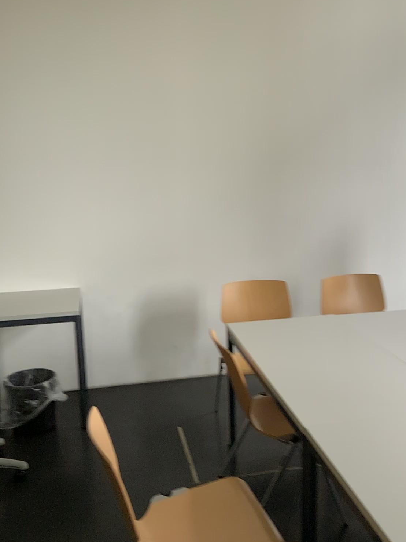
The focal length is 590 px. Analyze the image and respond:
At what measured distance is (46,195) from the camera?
3.79 meters

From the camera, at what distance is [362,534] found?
2.44 m

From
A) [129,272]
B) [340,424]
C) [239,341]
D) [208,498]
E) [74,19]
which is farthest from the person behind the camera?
[129,272]

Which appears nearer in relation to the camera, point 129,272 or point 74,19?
point 74,19

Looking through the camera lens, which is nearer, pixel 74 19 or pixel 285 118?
pixel 74 19

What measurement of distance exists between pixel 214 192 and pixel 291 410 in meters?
2.27

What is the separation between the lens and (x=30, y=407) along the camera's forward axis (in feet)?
11.4

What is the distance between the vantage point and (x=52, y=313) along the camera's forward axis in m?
3.56

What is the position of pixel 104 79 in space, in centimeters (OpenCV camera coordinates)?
(-62, -120, 372)

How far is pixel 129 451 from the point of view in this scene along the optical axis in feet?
10.4

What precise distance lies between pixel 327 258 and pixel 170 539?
279 centimetres

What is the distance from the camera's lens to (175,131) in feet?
12.7

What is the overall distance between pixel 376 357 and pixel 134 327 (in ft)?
6.63

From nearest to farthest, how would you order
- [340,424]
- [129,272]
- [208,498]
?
1. [340,424]
2. [208,498]
3. [129,272]

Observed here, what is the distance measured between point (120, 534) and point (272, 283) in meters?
1.72

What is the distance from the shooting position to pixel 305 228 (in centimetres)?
417

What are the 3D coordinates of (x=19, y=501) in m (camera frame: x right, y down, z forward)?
(-0.86, 1.08, 2.76)

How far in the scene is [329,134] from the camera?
4.08 m

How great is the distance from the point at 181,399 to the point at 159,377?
33cm

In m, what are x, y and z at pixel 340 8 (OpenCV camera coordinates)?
(0.92, -1.76, 3.92)

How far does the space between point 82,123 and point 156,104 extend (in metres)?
0.49

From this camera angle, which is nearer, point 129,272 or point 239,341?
point 239,341

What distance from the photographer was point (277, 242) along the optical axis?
4.15m
